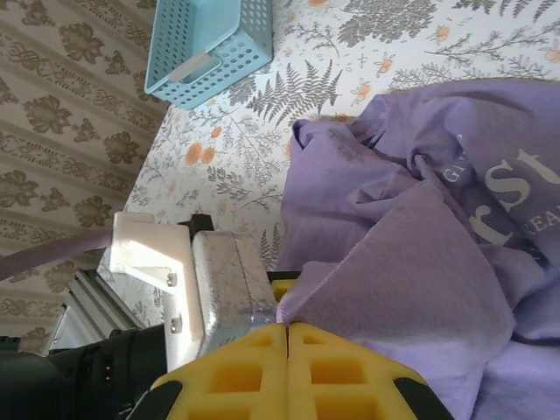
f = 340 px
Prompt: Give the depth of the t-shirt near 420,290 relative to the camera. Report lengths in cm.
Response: Somewhere near 14.5 centimetres.

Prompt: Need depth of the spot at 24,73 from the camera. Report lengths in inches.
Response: The spot at 24,73 sits about 21.7 inches away.

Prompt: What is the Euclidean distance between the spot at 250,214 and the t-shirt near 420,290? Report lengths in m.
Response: I'd say 0.315 metres.

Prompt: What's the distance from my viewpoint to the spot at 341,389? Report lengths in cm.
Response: Approximately 6.0 centimetres.

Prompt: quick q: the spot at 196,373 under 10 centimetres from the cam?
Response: Yes

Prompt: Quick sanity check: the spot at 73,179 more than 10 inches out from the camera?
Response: Yes

